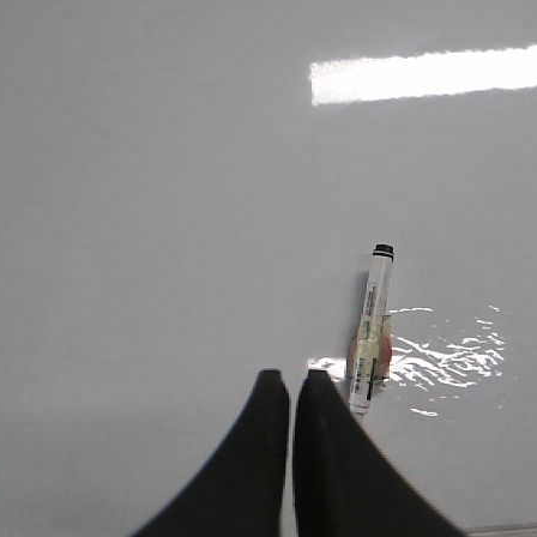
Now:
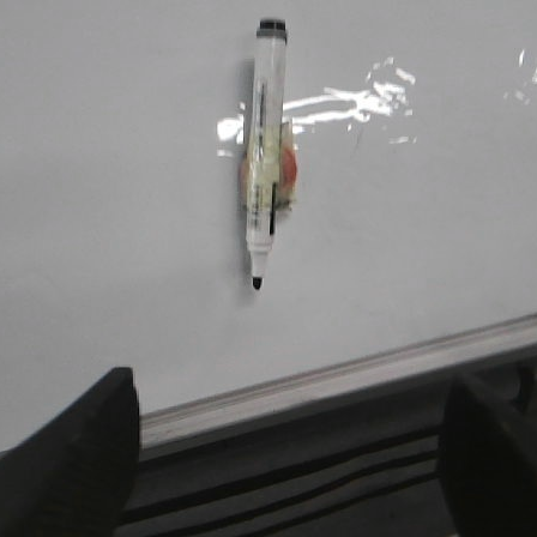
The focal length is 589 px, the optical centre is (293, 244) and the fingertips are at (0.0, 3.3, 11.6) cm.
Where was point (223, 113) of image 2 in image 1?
[341, 307]
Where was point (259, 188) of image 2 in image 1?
[362, 360]
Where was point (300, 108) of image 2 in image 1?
[402, 316]
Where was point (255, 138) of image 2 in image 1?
[364, 323]
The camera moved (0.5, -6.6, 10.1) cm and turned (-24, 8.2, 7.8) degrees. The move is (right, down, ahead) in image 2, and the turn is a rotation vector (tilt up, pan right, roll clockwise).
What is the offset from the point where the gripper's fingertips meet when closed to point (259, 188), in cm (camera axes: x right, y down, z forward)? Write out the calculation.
In image 1: (362, 360)
Lens distortion: small
With the camera's turn undone = (362, 360) rotated by (24, -8.2, -7.8) degrees = (275, 105)
Parallax in y = 105 - 188 = -83 px
Pixels from centre = 105 - 244 = -139 px
Depth = (focal length * move down - pixels from centre * move ahead) / parallax = (589 * (-6.6) - (-139) * 10.1) / (-83) = (-3887.4 - (-1403.9)) / (-83) = -2483.5 / (-83) = 29.9 cm
Right of the camera = (x - centre x) * depth / focal length = (259 - 293) * 29.9 / 589 = -1.7 cm
Down from the camera = (y - centre y) * depth / focal length = (188 - 244) * 29.9 / 589 = -2.8 cm
Offset = (right, down, depth) - fingertips = (-1.7, -2.8, 29.9) - (0.0, 3.3, 11.6) = (-1.7, -6.1, 18.3) cm
Between the fingers? no
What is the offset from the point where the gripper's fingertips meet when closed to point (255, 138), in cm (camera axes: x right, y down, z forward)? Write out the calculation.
In image 1: (364, 323)
Lens distortion: small
With the camera's turn undone = (364, 323) rotated by (24, -8.2, -7.8) degrees = (272, 67)
Parallax in y = 67 - 138 = -71 px
Pixels from centre = 67 - 244 = -177 px
Depth = (focal length * move down - pixels from centre * move ahead) / parallax = (589 * (-6.6) - (-177) * 10.1) / (-71) = (-3887.4 - (-1787.7)) / (-71) = -2099.7 / (-71) = 29.6 cm
Right of the camera = (x - centre x) * depth / focal length = (255 - 293) * 29.6 / 589 = -1.9 cm
Down from the camera = (y - centre y) * depth / focal length = (138 - 244) * 29.6 / 589 = -5.3 cm
Offset = (right, down, depth) - fingertips = (-1.9, -5.3, 29.6) - (0.0, 3.3, 11.6) = (-1.9, -8.6, 18.0) cm
Between the fingers? no
